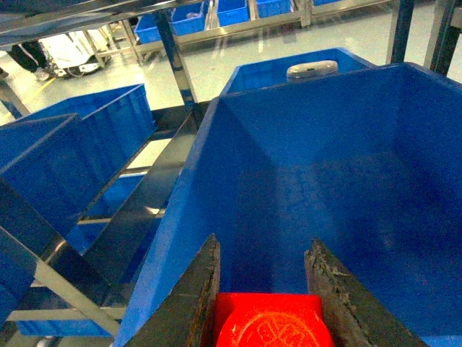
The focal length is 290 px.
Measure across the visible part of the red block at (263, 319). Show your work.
Real span ≈ 2.9 cm
Opposite edges: (215, 319), (323, 319)
Apparent span = 323 − 215 = 108 px
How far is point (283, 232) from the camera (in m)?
0.456
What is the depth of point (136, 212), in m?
0.552
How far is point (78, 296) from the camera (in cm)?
37.8
